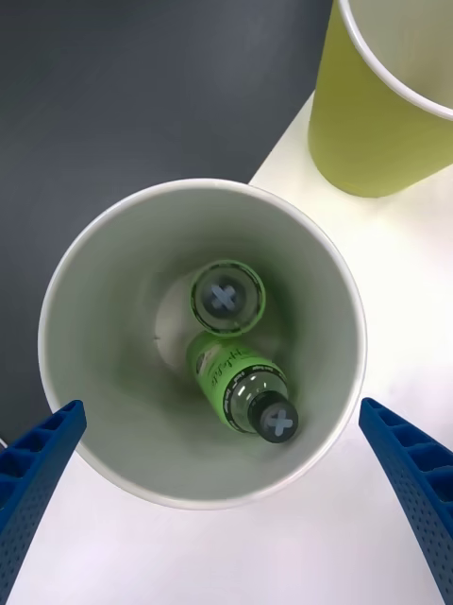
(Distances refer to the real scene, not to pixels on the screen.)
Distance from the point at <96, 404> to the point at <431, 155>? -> Best guess: 329mm.
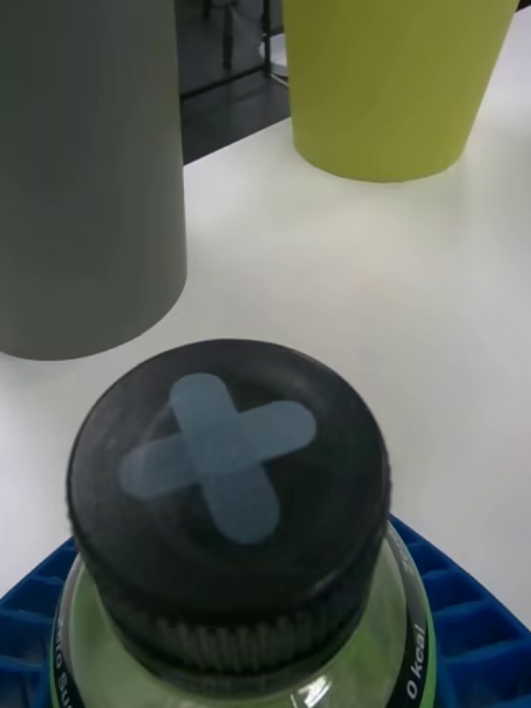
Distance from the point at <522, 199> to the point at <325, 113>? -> Best guess: 171mm.
